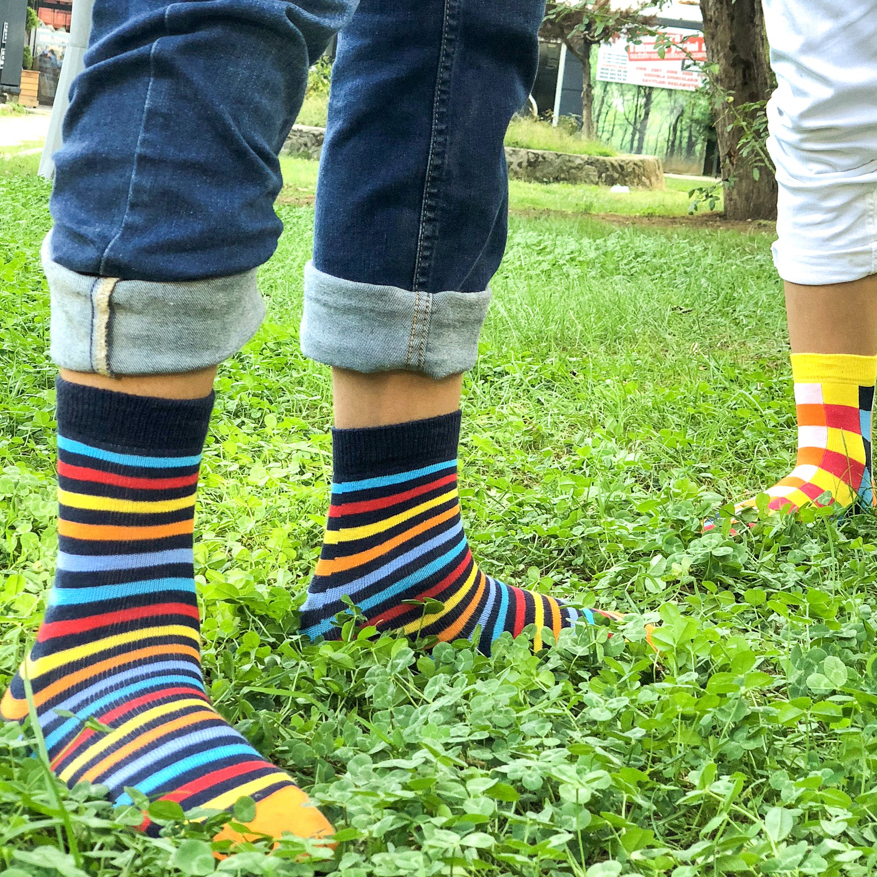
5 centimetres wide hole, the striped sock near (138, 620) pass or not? no
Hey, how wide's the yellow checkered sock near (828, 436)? 6.9 centimetres
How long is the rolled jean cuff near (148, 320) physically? 11.5 centimetres
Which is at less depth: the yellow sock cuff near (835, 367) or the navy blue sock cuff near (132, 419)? the navy blue sock cuff
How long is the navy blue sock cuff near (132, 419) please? 8.4 centimetres
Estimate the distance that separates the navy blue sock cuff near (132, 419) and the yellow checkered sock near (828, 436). 84.3 centimetres
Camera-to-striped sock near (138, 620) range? 99.5 centimetres
